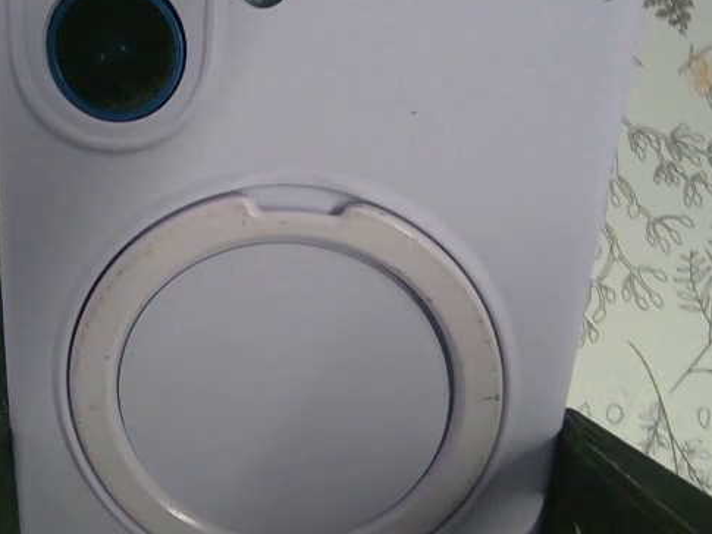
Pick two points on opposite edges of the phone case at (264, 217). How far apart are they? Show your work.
Real size ≈ 7.1 cm
Endpoints: (0, 217), (602, 217)
Apparent size = 602 - 0 = 602 px
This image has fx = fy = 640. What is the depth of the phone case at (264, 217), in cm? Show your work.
Depth = focal length * real size / apparent size = 640 * 7.1 / 602 = 7.5 cm
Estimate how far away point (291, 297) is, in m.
0.076
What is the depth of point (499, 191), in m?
0.074
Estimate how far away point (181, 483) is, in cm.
8.1
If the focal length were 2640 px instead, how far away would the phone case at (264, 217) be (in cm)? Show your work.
Depth = focal length * real size / apparent size = 2640 * 7.1 / 602 = 31.1 cm
